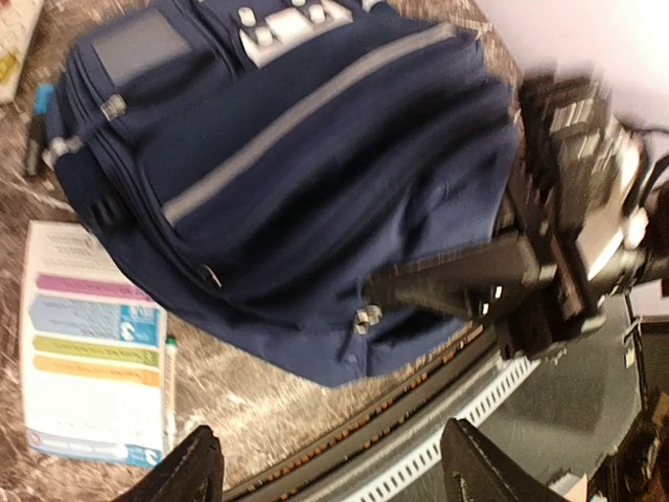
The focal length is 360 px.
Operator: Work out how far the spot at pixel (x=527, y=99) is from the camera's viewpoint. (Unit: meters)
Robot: Maybe 0.09 meters.
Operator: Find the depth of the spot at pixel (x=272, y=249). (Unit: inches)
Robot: 7 inches, roughly.
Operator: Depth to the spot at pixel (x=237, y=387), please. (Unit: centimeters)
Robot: Roughly 32 centimeters from the viewpoint.
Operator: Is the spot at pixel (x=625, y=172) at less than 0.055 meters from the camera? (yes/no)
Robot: no
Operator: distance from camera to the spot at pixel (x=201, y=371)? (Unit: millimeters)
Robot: The depth is 315 millimeters.
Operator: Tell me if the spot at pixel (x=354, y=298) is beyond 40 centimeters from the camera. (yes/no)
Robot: no
